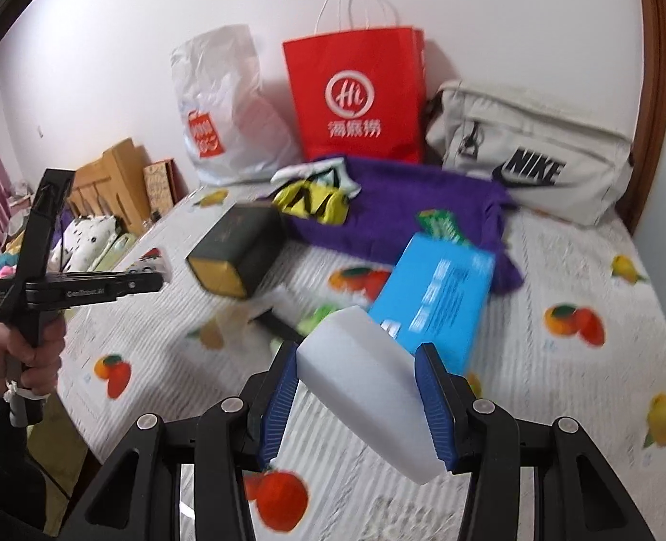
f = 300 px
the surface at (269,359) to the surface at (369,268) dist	15.7 centimeters
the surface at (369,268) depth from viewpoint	35.1 centimeters
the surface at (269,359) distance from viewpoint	27.7 centimeters
